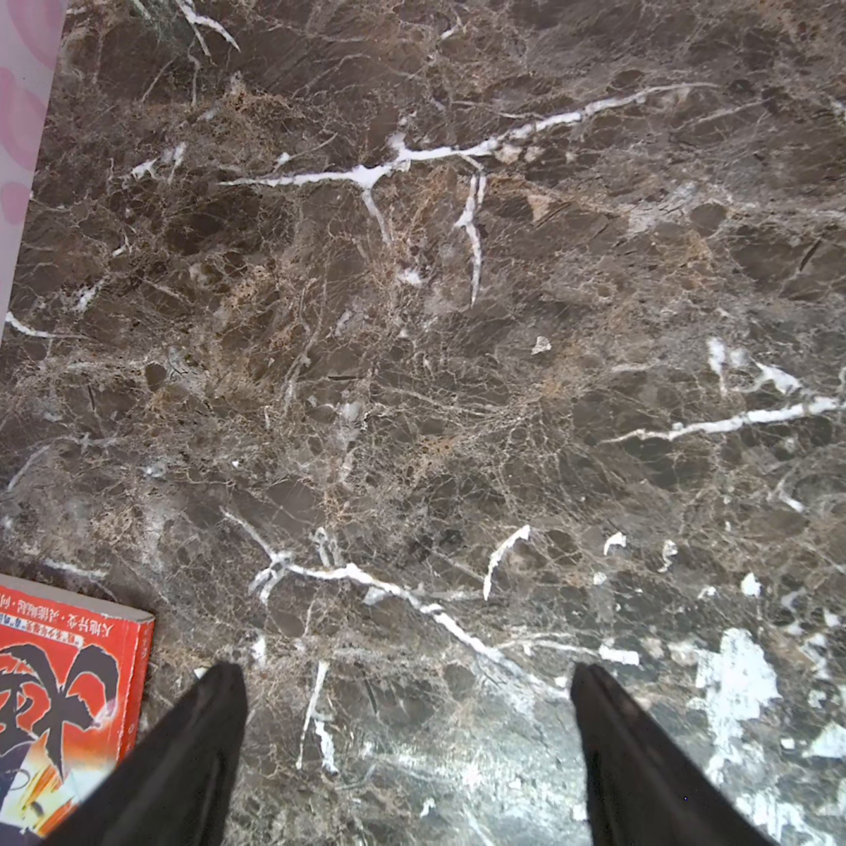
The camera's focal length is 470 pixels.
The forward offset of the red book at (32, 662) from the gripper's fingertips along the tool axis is 5.0 inches.
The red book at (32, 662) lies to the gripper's left.
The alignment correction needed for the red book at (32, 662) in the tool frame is 8.7 inches to the left and 6.2 inches down.
